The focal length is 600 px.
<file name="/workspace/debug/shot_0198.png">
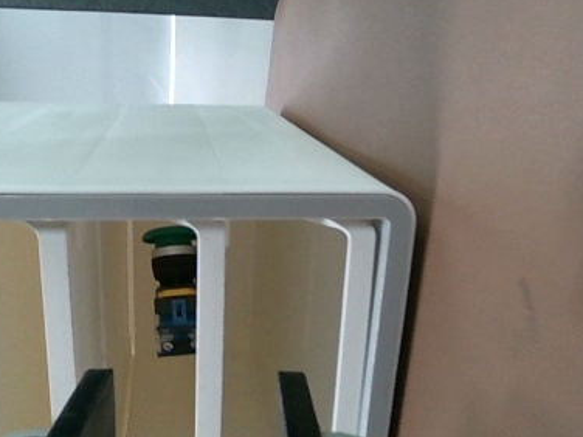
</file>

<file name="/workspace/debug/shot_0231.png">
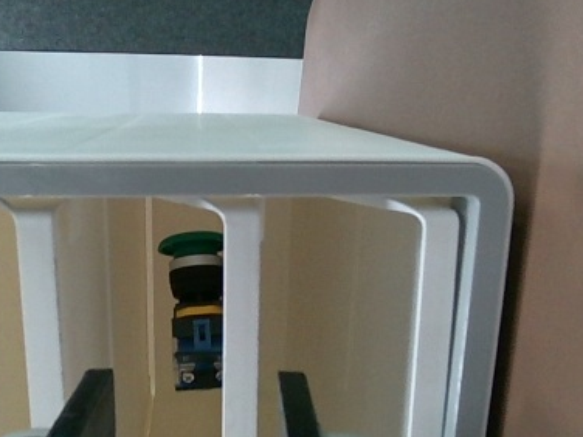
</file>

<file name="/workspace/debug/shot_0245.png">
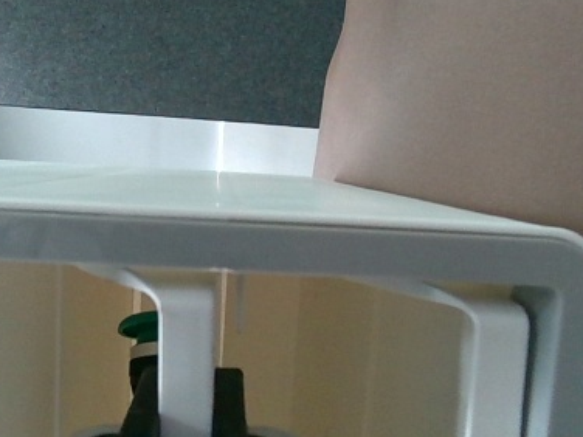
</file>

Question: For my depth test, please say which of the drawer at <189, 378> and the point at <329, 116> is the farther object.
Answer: point at <329, 116>

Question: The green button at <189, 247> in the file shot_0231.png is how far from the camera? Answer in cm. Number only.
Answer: 30.3

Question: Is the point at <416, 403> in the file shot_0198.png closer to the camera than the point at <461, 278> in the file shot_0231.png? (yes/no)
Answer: no

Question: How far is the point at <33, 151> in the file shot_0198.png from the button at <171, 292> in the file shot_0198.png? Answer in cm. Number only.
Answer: 11.1

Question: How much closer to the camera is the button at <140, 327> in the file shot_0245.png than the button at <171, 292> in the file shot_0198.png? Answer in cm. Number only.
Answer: 10.4

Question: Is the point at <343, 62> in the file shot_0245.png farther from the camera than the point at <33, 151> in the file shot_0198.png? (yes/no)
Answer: yes

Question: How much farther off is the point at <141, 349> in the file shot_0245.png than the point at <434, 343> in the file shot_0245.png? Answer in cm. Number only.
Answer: 7.6

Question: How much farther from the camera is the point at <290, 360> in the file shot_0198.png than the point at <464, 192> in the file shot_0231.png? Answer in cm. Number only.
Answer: 19.7

